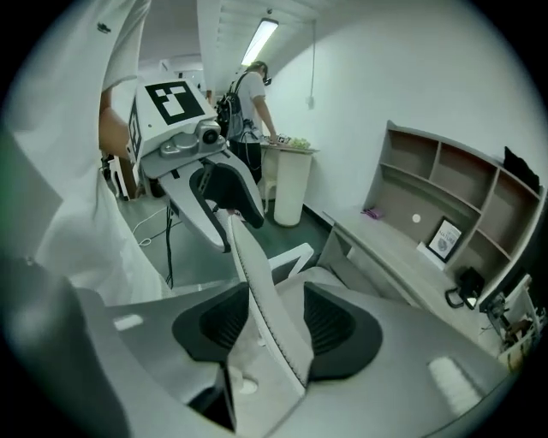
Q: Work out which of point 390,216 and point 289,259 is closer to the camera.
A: Point 289,259.
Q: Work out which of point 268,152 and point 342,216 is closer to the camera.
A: Point 342,216.
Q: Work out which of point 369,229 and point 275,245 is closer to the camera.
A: Point 369,229.
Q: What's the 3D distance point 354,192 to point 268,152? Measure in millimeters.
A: About 887 millimeters.
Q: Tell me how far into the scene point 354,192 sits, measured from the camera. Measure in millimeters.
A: About 929 millimeters.
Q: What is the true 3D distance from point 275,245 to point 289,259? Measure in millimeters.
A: About 534 millimeters.
